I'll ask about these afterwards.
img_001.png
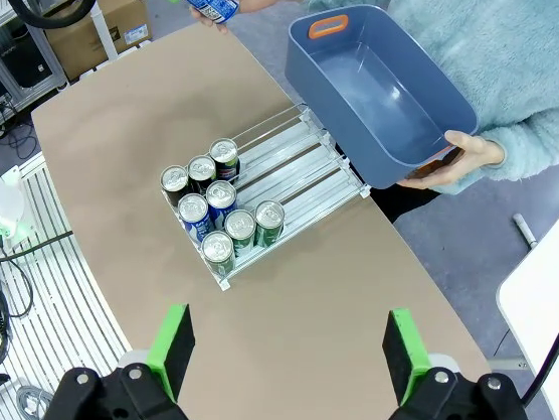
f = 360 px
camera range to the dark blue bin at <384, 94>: 58.9 centimeters.
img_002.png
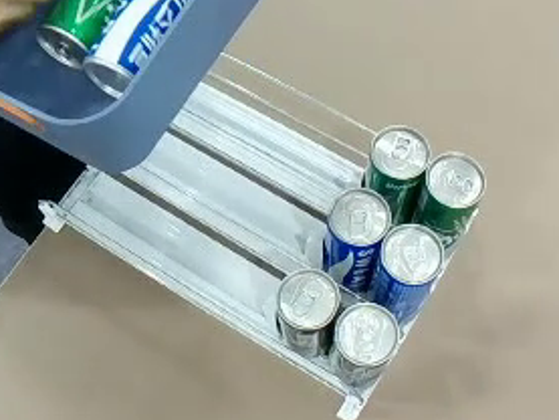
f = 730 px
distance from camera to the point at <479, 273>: 71.7 centimeters.
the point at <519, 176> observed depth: 75.8 centimeters.
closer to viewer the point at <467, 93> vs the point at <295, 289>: The point at <295, 289>.
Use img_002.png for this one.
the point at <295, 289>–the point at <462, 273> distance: 21.8 centimeters.
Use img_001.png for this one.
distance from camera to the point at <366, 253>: 74.0 centimeters.
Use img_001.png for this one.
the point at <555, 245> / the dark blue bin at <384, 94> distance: 69.7 centimeters.
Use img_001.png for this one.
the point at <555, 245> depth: 80.2 centimeters.
